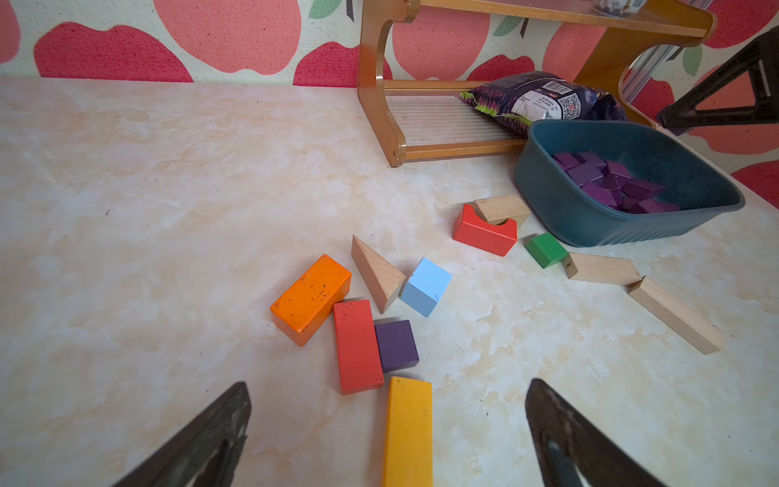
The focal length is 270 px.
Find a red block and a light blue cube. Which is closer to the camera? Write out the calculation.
Red block: at (361, 372), depth ~ 19.0 cm
Light blue cube: at (426, 285), depth ~ 22.3 cm
Depths: 19.0 < 22.3
Closer to the camera: red block
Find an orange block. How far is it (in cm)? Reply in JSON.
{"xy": [301, 310], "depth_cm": 19.5}
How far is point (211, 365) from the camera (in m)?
0.19
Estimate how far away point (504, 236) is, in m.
0.27
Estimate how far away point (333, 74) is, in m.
0.48
